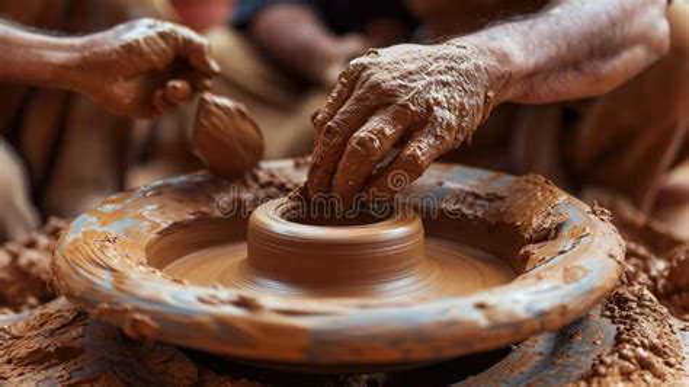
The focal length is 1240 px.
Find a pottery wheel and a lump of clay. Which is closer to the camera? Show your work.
Pottery wheel: at (364, 291), depth ~ 98.4 cm
Lump of clay: at (226, 136), depth ~ 117.6 cm
Compare the depths: 98.4 < 117.6
Closer to the camera: pottery wheel
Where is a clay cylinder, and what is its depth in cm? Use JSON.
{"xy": [335, 249], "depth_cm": 97.3}
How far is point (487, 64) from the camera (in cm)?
106.2
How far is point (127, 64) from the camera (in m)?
1.191
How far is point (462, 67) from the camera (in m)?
1.034
